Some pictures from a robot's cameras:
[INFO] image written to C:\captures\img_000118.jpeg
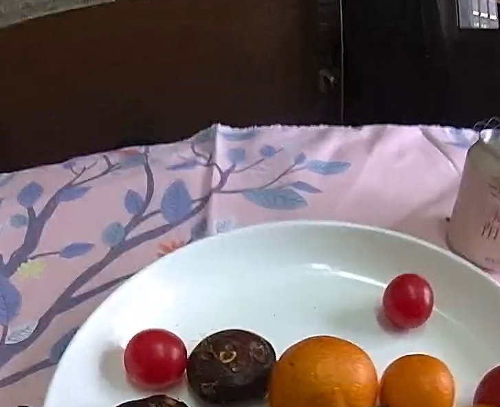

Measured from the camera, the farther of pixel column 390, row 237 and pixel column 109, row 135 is pixel column 109, row 135.
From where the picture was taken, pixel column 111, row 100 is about 924 mm away.
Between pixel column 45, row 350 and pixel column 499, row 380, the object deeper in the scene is pixel column 45, row 350.
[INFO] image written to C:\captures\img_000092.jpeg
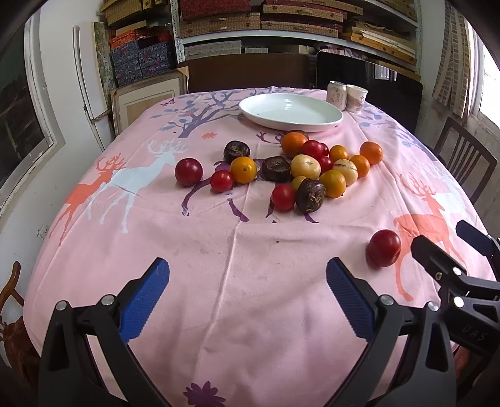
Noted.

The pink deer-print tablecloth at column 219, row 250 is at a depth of 193 mm.
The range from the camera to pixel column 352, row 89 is 435 mm.
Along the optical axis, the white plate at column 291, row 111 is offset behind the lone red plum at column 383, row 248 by 302 mm.
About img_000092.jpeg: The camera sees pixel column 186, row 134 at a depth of 389 mm.
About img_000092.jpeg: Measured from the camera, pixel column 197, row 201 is 247 mm away.
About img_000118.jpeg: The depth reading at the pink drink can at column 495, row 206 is 255 mm.
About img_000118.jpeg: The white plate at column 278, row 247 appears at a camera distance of 254 mm.
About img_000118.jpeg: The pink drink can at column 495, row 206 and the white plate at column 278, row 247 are 153 mm apart.
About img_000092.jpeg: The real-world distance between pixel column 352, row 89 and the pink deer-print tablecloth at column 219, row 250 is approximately 577 mm.
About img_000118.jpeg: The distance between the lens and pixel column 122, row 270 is 276 mm.
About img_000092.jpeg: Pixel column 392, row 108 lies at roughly 1103 mm from the camera.
